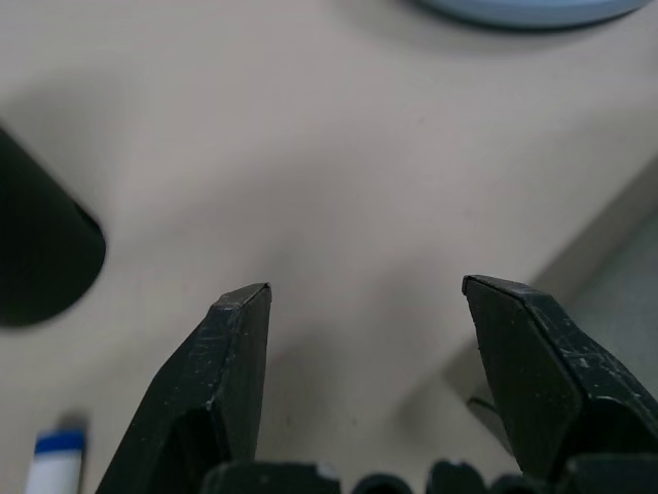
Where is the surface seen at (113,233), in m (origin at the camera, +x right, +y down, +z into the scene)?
(-0.102, -0.008, 0.190)

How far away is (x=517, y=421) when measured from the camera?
76mm

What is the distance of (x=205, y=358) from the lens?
66 millimetres

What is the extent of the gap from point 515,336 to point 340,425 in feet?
0.266

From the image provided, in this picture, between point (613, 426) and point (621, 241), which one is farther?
point (621, 241)

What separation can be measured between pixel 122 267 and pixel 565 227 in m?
0.194

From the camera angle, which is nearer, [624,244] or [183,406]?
[183,406]

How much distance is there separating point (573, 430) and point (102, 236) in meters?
0.193

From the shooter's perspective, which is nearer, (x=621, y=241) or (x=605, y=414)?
(x=605, y=414)

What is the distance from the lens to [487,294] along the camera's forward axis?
3.67 inches

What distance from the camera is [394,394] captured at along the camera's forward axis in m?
0.142

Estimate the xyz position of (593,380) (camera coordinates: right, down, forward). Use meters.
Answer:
(0.041, 0.020, 0.062)

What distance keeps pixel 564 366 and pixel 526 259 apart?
0.357 feet

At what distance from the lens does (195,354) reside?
0.067 metres

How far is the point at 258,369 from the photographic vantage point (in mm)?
83

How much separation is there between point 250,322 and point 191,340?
1.3 cm

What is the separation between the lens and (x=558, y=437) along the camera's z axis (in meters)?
0.064

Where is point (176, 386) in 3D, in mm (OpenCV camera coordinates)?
(-24, 21, 62)

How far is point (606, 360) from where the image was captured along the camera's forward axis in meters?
0.064

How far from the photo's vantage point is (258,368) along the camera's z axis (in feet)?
0.274

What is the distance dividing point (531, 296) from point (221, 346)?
59 millimetres
